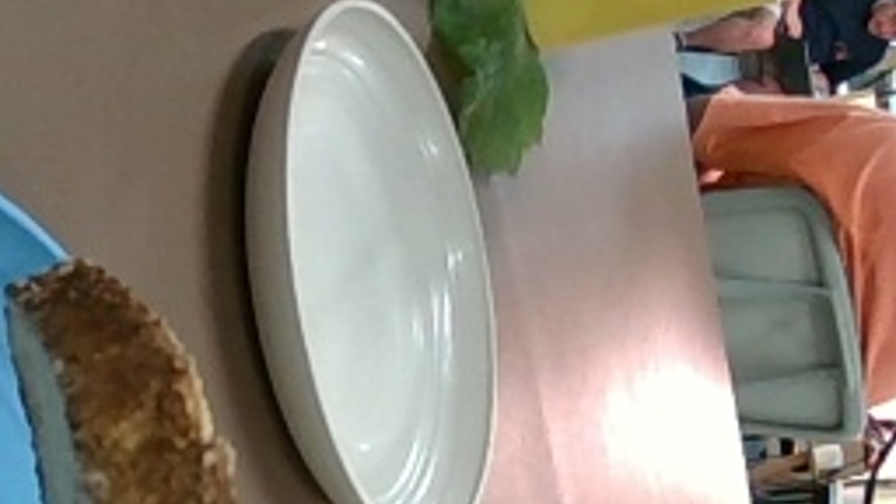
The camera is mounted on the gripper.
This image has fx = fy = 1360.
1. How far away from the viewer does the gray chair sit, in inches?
83.8 inches.
